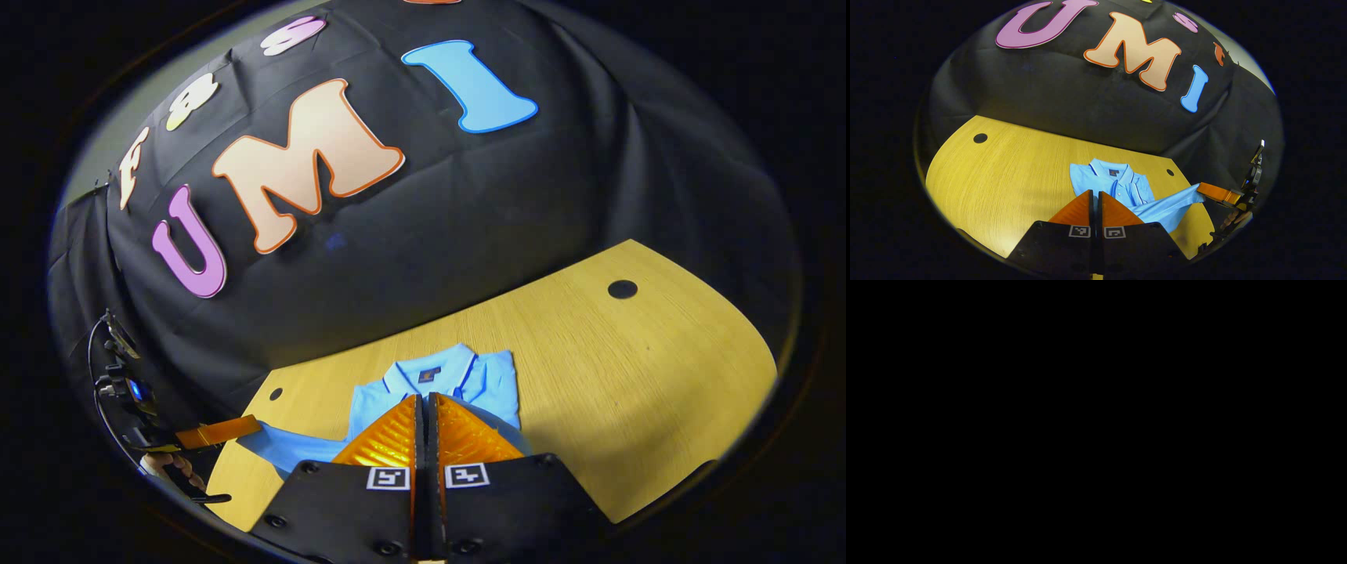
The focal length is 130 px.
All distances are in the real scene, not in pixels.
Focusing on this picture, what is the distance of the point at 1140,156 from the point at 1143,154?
0.113 feet

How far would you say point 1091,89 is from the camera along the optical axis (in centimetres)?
35.7

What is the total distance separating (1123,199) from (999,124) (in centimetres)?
52.1

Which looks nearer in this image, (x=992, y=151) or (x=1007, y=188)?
(x=1007, y=188)

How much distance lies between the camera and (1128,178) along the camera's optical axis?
372mm

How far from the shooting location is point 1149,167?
489mm

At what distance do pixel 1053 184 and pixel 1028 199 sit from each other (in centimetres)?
8.0

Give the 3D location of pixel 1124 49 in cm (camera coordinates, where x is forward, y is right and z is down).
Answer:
(27.7, 8.2, -32.2)

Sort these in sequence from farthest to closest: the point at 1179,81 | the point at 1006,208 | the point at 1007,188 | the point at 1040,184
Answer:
1. the point at 1179,81
2. the point at 1040,184
3. the point at 1007,188
4. the point at 1006,208

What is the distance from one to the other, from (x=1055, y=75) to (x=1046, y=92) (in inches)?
2.60

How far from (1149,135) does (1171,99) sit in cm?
20.6

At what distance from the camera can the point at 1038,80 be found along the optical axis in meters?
0.30

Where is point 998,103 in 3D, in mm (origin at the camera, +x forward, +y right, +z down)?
(314, -350, -151)

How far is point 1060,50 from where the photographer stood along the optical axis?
0.827 feet

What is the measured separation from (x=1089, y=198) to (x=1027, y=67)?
40.7 cm

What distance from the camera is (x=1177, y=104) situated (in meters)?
0.43

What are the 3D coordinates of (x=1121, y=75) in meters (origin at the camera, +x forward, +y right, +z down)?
(0.337, 0.075, -0.238)

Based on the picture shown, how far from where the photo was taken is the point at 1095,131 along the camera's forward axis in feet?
1.54

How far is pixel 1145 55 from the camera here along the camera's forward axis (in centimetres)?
29.7

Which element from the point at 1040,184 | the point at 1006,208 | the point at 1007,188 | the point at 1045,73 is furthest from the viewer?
the point at 1045,73

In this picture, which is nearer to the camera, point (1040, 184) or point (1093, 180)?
point (1040, 184)

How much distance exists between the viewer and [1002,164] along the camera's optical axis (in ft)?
0.82

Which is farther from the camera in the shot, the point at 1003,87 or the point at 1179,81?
the point at 1179,81
